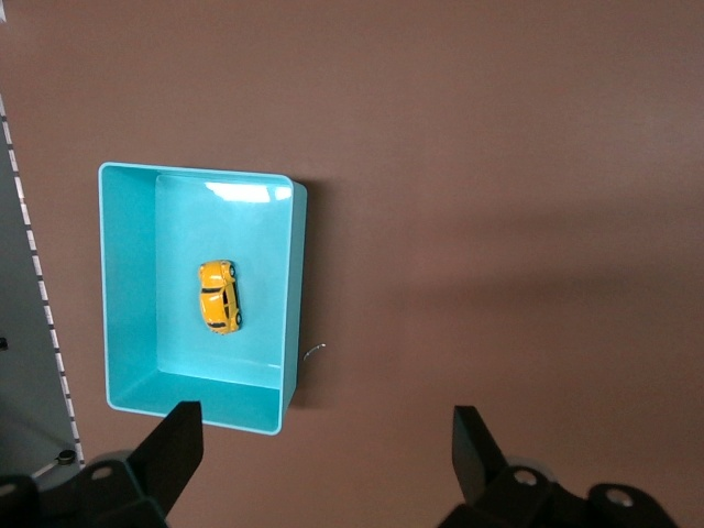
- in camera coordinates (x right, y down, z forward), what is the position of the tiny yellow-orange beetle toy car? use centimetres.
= (-18.9, 3.7, 58.7)
